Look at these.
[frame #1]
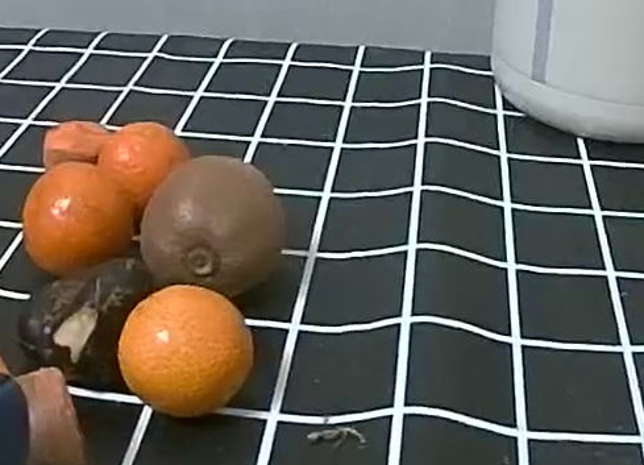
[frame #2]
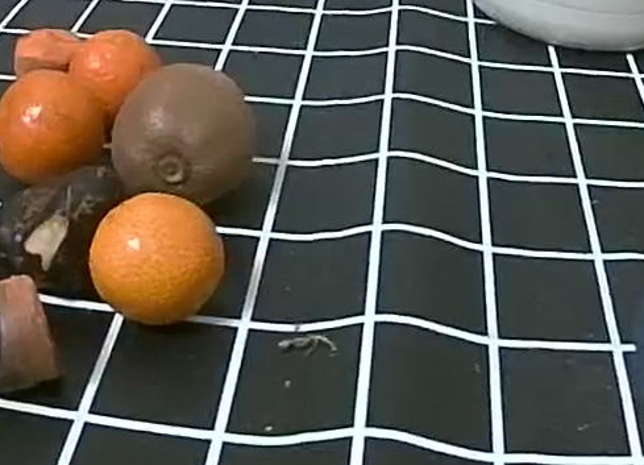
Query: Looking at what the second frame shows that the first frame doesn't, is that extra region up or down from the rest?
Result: down
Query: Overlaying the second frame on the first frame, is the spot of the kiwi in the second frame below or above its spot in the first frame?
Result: above
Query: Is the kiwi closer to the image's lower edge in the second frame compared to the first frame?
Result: no
